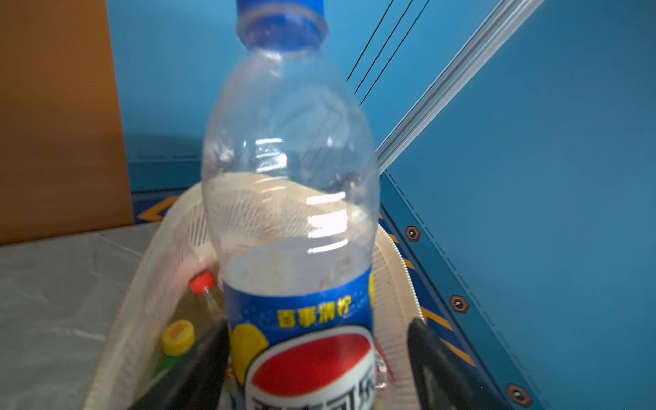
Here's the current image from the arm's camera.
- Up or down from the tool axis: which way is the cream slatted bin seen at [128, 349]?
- Down.
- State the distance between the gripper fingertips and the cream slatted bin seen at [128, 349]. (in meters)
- 0.12 meters.
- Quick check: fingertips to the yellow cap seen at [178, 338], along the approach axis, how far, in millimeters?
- 102 millimeters.
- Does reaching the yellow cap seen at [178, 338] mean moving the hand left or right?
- Left.
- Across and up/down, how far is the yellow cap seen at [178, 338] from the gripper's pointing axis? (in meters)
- Left: 0.15 meters and down: 0.15 meters.
